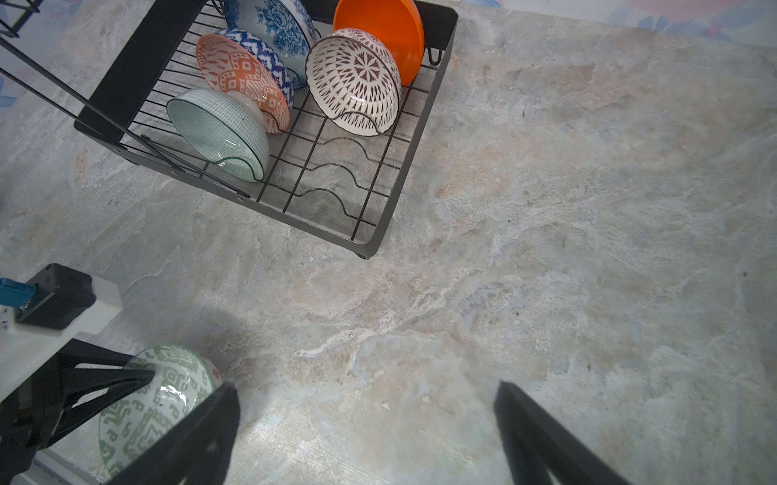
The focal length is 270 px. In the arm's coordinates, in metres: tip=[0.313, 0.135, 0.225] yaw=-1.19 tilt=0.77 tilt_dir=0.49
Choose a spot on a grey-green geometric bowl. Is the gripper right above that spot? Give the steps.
Grey-green geometric bowl: pixel (143, 402)
Spot straight below the gripper: (386, 352)
Error right in the image ~ -0.244 m
Error up in the image ~ -0.041 m
Image right, in the arm's axes = (cos(yaw), sin(yaw)) = (cos(-1.19), sin(-1.19)) = (0.372, -0.928)
Image up, in the arm's axes = (-sin(yaw), cos(yaw)) = (0.928, 0.372)
Move = error right * image right + error up * image up = -0.244 * (0.372, -0.928) + (-0.041) * (0.928, 0.372) = (-0.129, 0.211) m
New position = tip + move = (0.313, 0.135) + (-0.129, 0.211) = (0.184, 0.346) m
Distance to move = sqrt((-0.129)**2 + 0.211**2) = 0.247 m
Lined up (within 0.02 m)? 0.247 >= 0.02, so no
